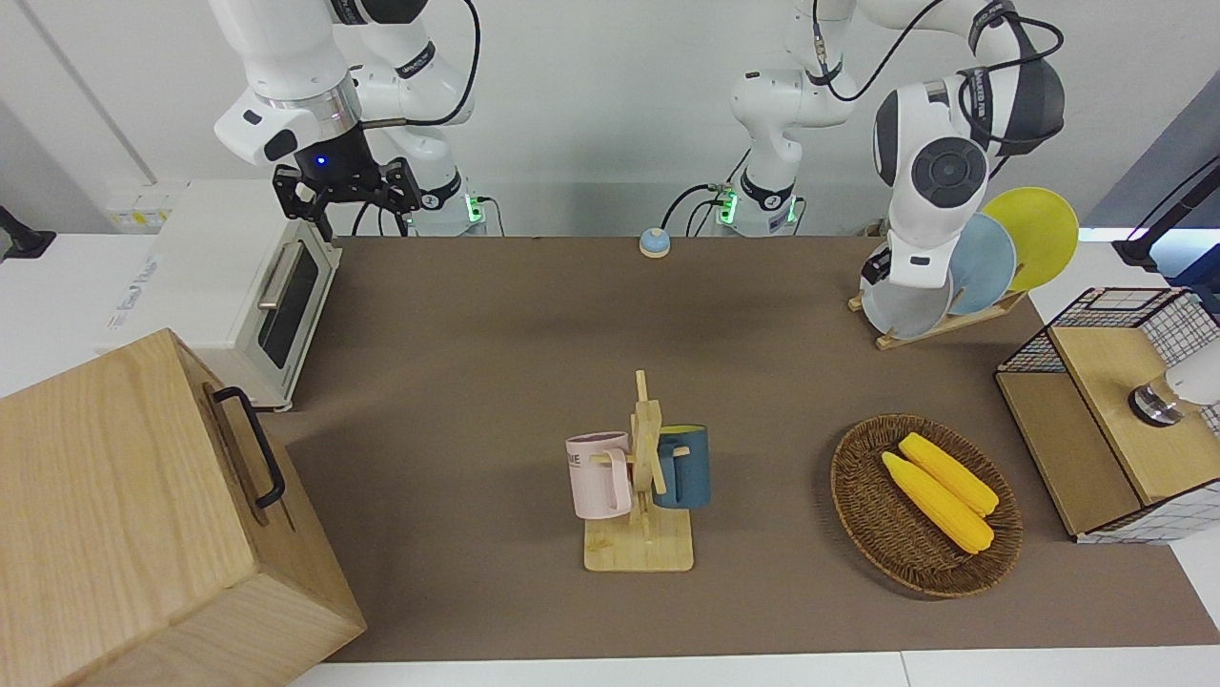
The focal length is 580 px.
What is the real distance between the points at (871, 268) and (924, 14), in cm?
32.5
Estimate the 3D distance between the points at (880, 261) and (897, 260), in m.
0.101
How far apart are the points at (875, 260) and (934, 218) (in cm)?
21.4
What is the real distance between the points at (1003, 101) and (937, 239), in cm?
15.7
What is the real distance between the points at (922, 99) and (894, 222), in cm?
14.3
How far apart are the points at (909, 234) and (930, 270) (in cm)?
6.0
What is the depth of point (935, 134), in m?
0.614
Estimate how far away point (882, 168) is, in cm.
68.3
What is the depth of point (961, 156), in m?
0.596
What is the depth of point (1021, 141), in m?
0.634
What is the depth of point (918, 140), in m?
0.625
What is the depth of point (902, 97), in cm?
65.7
